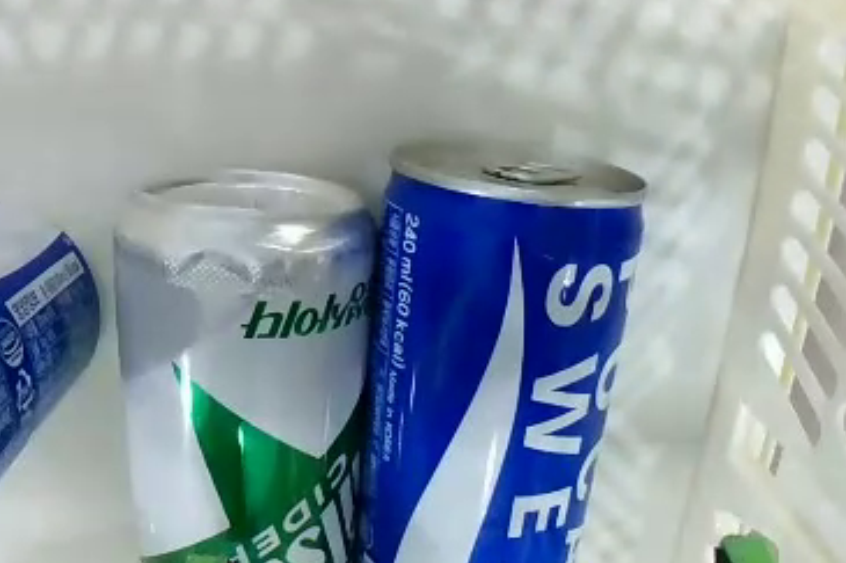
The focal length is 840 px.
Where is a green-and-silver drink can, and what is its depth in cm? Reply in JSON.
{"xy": [251, 448], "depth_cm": 15.4}
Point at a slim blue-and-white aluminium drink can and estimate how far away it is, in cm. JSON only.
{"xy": [494, 439], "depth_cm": 15.5}
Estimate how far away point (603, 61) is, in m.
0.181
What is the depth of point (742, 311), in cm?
20.6
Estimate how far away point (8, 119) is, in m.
0.171
